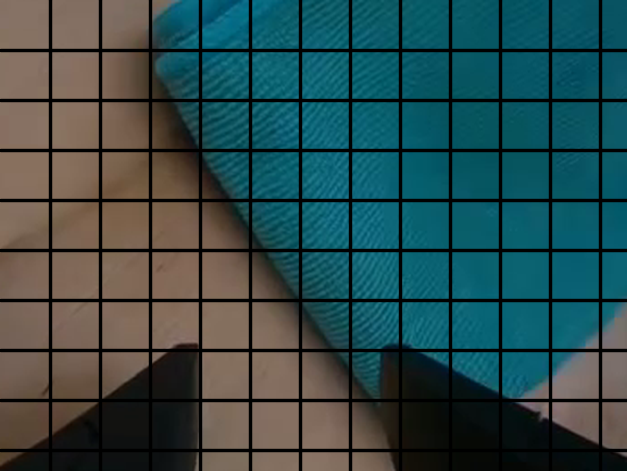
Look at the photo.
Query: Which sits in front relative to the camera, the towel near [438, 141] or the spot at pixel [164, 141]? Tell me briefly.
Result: The spot at pixel [164, 141] is the nearer one.
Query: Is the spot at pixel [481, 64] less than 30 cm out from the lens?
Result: yes
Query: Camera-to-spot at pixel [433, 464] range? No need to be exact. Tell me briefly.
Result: About 8 cm from the camera.
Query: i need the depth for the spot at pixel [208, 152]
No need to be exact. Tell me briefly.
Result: Approximately 12 cm.
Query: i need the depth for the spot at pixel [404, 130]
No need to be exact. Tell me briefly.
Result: 15 cm from the camera.
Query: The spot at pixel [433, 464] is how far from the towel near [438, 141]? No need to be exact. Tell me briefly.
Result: Looks like 10 cm.
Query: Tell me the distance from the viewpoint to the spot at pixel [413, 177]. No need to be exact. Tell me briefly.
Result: Roughly 16 cm from the viewpoint.
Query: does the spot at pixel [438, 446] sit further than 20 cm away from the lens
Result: no
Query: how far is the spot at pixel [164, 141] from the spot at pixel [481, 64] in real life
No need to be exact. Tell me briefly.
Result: About 9 cm apart.
